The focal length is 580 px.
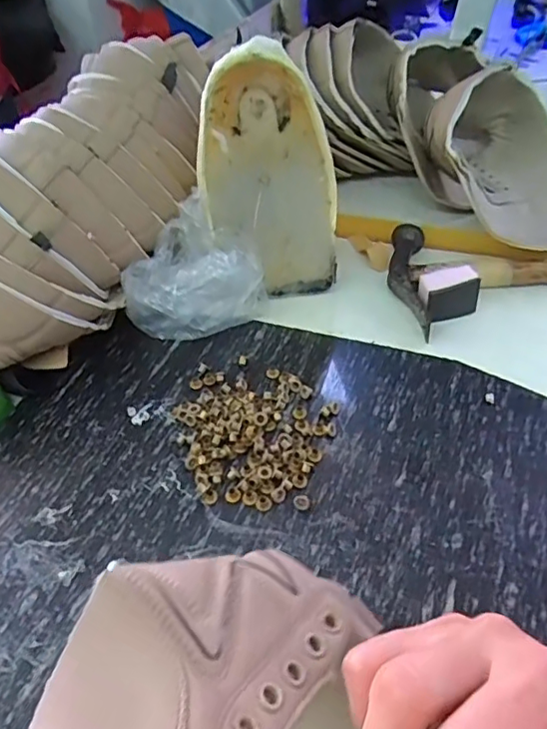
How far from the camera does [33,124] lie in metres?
0.450

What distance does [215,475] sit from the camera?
37.6cm

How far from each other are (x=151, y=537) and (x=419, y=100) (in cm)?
58.3

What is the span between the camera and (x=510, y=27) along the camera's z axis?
884 mm

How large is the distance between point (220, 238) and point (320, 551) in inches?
10.88

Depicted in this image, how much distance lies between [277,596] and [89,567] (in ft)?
0.525

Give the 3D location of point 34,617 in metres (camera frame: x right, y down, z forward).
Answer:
(-0.132, 0.140, 0.320)

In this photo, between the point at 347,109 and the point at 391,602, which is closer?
the point at 391,602

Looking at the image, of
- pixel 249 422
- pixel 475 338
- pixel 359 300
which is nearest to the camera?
pixel 249 422

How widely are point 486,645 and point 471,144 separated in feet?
1.895

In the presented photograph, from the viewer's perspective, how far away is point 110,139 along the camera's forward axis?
45.7 cm

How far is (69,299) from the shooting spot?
43.0cm

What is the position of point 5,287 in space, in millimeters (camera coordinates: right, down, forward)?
(-186, -54, 401)

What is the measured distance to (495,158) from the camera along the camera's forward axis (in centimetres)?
59.5

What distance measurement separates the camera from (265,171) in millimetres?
477

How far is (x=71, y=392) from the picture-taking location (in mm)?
449

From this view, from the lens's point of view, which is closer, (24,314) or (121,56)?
(24,314)

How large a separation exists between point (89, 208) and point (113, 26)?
1570mm

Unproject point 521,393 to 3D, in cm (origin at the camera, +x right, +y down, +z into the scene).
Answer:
(17.6, 2.1, 41.1)

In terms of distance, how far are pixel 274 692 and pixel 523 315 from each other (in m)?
0.403

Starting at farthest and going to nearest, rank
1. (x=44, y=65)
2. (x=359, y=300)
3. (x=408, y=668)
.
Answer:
(x=44, y=65)
(x=359, y=300)
(x=408, y=668)

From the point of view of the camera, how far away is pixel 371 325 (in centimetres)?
50.2

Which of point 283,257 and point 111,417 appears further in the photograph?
point 283,257
